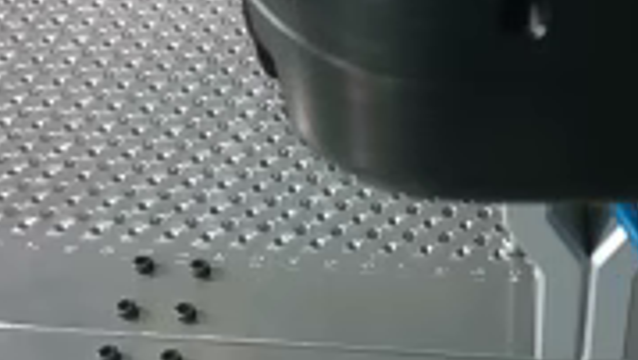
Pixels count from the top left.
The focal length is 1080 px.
Nearer to camera: point (525, 269), or point (190, 105)? Format: JSON
=> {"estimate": "point (525, 269)"}
Please tell me the depth of point (311, 343) as seen from the camera. In cm, please. No need to be exact. Format: JSON
=> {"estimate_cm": 55}
So how far is point (119, 190) from point (190, 105) (cm)? No need to be exact. Format: JSON
=> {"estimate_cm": 8}
how far away is point (343, 354) from the camera in this shot
In cm, please. No need to be exact. Format: JSON
=> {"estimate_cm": 54}
depth of point (119, 190)
In cm, please. No need to be exact. Format: JSON
=> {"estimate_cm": 64}
Find the distance between point (30, 315) and the camera. In cm, please. No need to be exact. Format: JSON
=> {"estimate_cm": 58}
